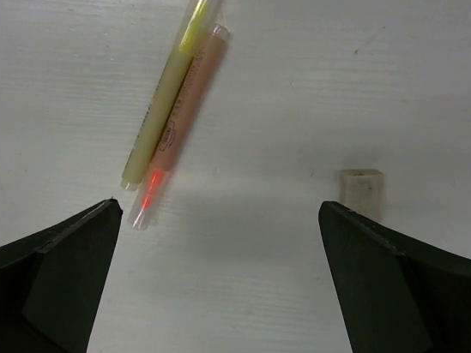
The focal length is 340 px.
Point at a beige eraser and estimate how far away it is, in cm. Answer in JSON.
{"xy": [362, 186], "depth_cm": 18.0}
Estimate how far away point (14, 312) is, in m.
0.076
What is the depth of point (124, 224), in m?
0.202
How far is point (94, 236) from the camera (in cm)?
12.3
